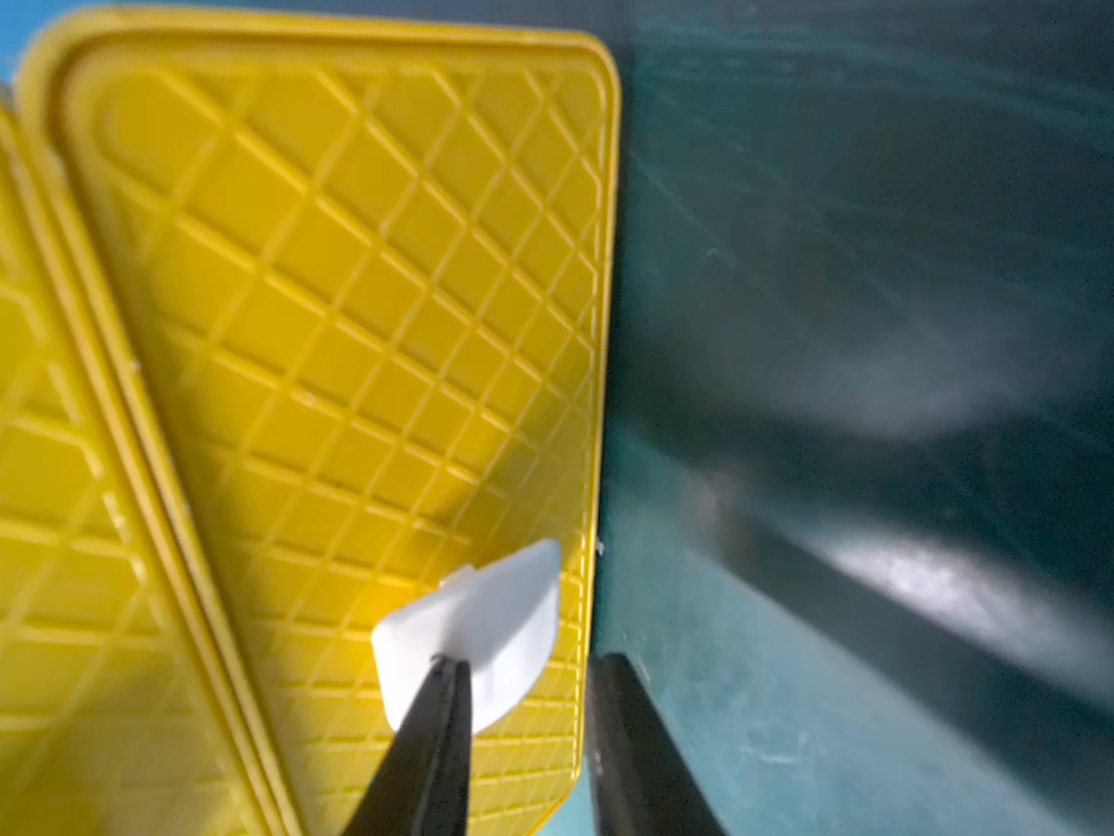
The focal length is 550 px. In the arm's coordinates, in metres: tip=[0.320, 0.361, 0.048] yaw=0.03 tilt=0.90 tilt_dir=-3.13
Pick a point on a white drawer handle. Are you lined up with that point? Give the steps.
White drawer handle: pixel (483, 614)
Spot straight below the gripper: (676, 597)
Gap right in the picture ≈ -0.010 m
Gap up in the picture ≈ 0.014 m (measured parallel to the ground, though from here the point appears below the landing spot)
Picture right, in the arm's axes = (cos(yaw), sin(yaw)) = (cos(0.03), sin(0.03)) = (1.000, 0.030)
Picture up, in the arm's axes = (-sin(yaw), cos(yaw)) = (-0.030, 1.000)
Move = gap right × picture right + gap up × picture up = -0.010 × (1.000, 0.030) + 0.014 × (-0.030, 1.000) = (-0.010, 0.014) m
Target = tip + move = (0.320, 0.361) + (-0.010, 0.014) = (0.310, 0.375) m
Distance to move = √((-0.010)² + 0.014²) = 0.017 m
Lined up (within 0.02 m)? 0.017 < 0.02, so yes
